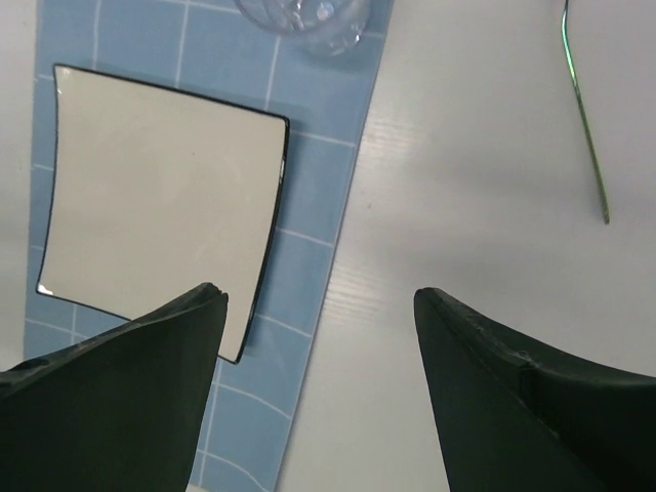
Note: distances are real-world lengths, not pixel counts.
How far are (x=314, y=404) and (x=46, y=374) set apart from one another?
328 mm

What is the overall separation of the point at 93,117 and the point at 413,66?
0.272 m

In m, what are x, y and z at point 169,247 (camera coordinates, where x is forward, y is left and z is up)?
(0.357, 0.139, -0.004)

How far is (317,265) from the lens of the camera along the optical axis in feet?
1.122

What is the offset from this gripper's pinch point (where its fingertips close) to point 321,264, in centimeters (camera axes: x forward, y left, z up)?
(19.2, 0.1, 0.0)

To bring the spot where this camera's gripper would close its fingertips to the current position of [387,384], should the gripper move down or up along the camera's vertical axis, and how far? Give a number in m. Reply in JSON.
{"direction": "down", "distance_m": 0.105}

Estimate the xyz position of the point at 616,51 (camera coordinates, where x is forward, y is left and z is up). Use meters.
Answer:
(0.272, -0.199, 0.131)

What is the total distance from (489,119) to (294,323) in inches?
8.98

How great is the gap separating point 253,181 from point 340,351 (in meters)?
0.163

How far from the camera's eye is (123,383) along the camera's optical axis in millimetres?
75

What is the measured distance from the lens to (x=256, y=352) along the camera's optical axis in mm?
369

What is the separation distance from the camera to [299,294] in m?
0.350

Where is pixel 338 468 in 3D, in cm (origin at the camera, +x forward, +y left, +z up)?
(37.5, -1.3, -21.2)

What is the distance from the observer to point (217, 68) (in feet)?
1.083

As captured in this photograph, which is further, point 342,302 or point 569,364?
point 342,302

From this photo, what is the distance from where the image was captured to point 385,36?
11.80 inches

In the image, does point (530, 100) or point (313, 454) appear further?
point (313, 454)

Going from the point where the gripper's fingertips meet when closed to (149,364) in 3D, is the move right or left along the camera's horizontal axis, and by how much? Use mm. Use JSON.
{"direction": "left", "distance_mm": 36}

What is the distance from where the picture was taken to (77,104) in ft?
1.127

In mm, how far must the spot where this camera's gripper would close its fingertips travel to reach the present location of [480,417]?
73

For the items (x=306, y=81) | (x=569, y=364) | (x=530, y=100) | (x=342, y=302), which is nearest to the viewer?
(x=569, y=364)

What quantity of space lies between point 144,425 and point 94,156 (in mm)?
339

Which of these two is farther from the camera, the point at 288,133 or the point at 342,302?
the point at 342,302

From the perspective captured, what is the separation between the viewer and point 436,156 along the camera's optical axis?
308mm

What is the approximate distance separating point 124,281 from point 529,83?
1.231 feet

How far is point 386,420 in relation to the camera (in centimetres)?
35.6

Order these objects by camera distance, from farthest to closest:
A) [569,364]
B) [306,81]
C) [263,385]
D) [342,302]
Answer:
1. [263,385]
2. [342,302]
3. [306,81]
4. [569,364]
